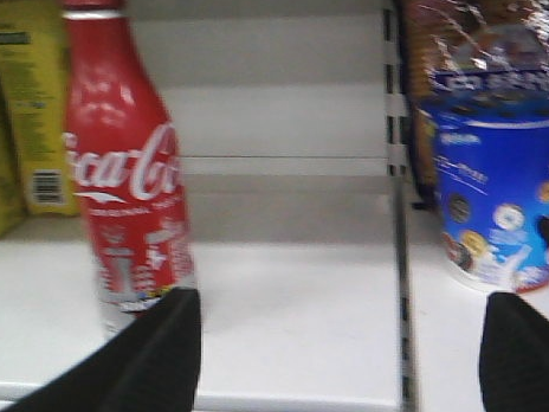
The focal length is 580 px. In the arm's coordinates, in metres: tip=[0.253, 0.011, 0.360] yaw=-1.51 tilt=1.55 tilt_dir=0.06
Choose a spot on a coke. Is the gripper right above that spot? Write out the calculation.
Coke: pixel (120, 146)
Going straight down, the gripper lands: below the picture
Error right in the picture: about -0.101 m
Error up in the picture: about 0.155 m
Picture right, in the arm's axes = (cos(yaw), sin(yaw)) = (cos(-1.51), sin(-1.51)) = (0.061, -0.998)
Picture up, in the arm's axes = (-sin(yaw), cos(yaw)) = (0.998, 0.061)
Move = error right * picture right + error up * picture up = -0.101 * (0.061, -0.998) + 0.155 * (0.998, 0.061) = (0.149, 0.110) m
New position = tip + move = (0.253, 0.011) + (0.149, 0.110) = (0.402, 0.121) m
Length of the move = sqrt(0.149^2 + 0.110^2) = 0.185 m
Lined up (within 0.02 m)? 0.185 >= 0.02, so no
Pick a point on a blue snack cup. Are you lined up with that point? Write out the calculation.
Blue snack cup: pixel (504, 180)
Going straight down, the gripper lands: below the picture
Error right in the picture: about 0.089 m
Error up in the picture: about 0.202 m
Picture right, in the arm's axes = (cos(yaw), sin(yaw)) = (cos(-1.51), sin(-1.51)) = (0.061, -0.998)
Picture up, in the arm's axes = (-sin(yaw), cos(yaw)) = (0.998, 0.061)
Move = error right * picture right + error up * picture up = 0.089 * (0.061, -0.998) + 0.202 * (0.998, 0.061) = (0.207, -0.076) m
New position = tip + move = (0.253, 0.011) + (0.207, -0.076) = (0.460, -0.065) m
Length of the move = sqrt(0.207^2 + (-0.076)^2) = 0.221 m
Lined up (within 0.02 m)? 0.221 >= 0.02, so no
